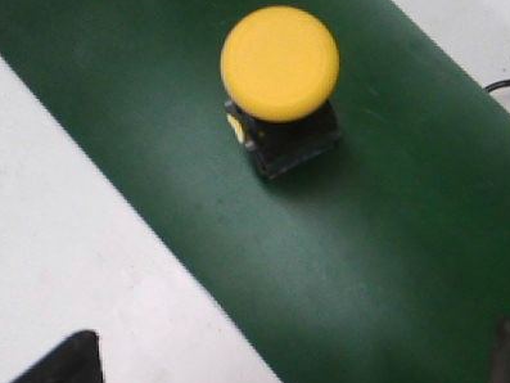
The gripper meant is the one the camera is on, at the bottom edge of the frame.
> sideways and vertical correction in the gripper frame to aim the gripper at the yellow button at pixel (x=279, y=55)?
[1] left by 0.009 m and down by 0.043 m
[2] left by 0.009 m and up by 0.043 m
2
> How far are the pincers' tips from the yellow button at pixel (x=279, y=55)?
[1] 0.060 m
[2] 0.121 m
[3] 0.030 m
2
